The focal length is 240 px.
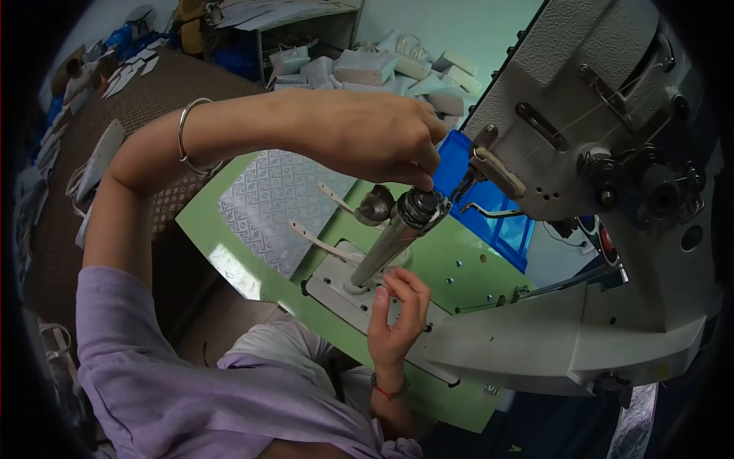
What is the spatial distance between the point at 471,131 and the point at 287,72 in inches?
82.03

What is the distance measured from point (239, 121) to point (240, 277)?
1.801 feet

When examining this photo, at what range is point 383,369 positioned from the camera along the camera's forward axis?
27.1 cm

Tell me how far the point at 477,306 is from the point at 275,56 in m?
2.340

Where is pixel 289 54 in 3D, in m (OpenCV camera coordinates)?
(-0.750, -1.569, 1.585)

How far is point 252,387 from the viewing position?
0.153 metres

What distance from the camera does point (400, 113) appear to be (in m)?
0.143

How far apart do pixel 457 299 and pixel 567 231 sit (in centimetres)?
58.7

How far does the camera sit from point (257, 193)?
1.747 feet

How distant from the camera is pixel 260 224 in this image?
52.3cm

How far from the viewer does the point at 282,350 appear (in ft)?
1.574

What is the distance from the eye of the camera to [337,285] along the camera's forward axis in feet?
1.899

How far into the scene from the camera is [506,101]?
3.44 inches

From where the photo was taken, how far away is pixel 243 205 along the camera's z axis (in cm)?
51.1

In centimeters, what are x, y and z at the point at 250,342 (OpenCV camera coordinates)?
(-30.1, 28.0, 47.2)

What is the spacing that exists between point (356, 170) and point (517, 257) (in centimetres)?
84.9

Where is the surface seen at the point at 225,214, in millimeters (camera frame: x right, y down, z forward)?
(-367, -35, 503)
